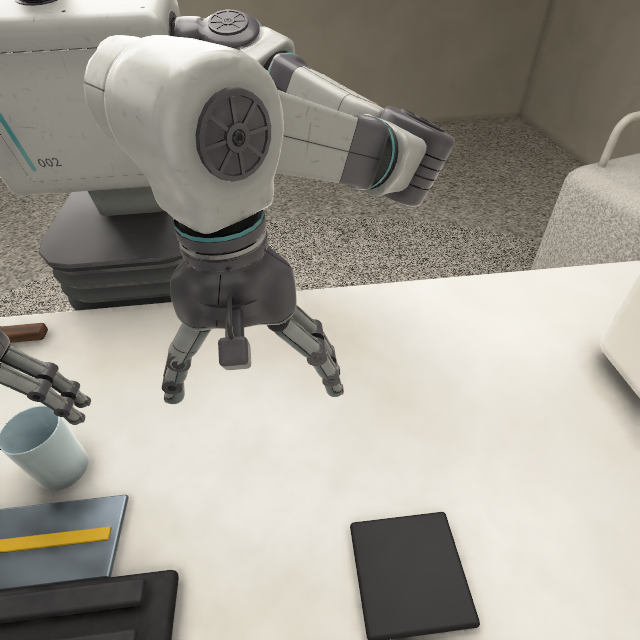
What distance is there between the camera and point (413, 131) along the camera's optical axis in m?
0.507

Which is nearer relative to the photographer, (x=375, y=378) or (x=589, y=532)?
(x=589, y=532)

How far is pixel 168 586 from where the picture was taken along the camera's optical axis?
47.0 centimetres

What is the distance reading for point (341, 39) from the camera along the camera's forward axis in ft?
10.376

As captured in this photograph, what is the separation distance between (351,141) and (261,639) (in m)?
0.511

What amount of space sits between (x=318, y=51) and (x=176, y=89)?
11.645 feet

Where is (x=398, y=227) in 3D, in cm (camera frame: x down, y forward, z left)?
(-52.4, 243.9, -44.5)

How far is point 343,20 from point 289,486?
3460 millimetres

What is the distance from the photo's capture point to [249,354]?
27.2 centimetres

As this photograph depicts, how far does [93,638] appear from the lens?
428 millimetres

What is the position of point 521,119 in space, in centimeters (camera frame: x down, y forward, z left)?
(-169.2, 363.2, -170.0)

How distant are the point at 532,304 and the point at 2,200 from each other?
10.752 ft

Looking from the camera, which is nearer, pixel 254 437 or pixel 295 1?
pixel 254 437

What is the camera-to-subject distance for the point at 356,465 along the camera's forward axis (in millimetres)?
588

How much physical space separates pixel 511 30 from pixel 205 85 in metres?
3.966

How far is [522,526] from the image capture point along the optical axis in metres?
0.524

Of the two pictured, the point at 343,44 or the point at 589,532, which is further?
the point at 343,44

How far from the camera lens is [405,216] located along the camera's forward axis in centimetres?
252.5

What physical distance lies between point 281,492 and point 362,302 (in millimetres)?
399

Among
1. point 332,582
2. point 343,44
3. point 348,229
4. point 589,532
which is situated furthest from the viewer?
point 343,44

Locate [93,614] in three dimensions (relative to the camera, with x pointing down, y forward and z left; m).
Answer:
(0.310, 0.453, 0.238)

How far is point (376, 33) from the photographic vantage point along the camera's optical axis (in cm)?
316.0

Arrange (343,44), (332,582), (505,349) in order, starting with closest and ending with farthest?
(332,582) → (505,349) → (343,44)
